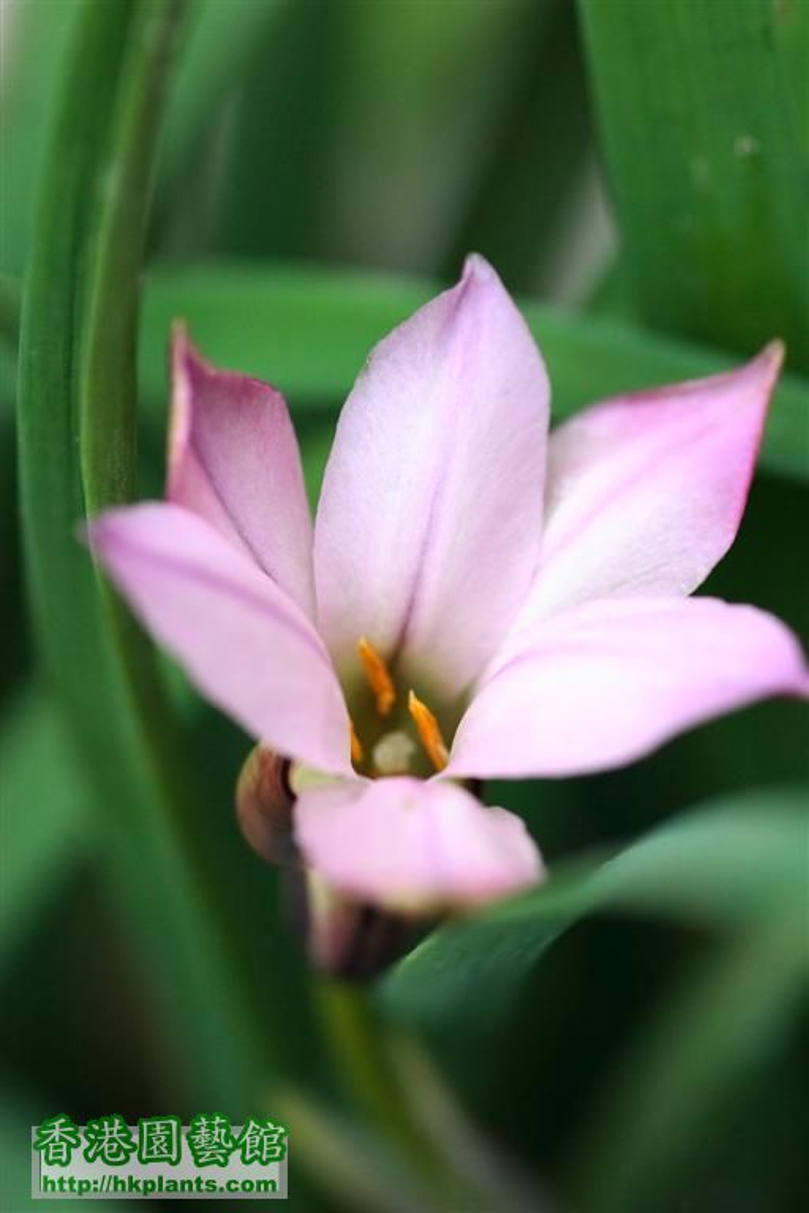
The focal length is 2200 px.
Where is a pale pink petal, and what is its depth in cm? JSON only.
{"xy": [435, 488], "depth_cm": 9.9}
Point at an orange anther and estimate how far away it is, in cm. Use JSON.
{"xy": [378, 676], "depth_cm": 10.9}
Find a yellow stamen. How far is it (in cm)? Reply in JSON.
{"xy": [428, 732], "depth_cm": 10.7}
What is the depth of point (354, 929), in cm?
9.3
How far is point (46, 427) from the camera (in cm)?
9.8
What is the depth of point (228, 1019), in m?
0.136
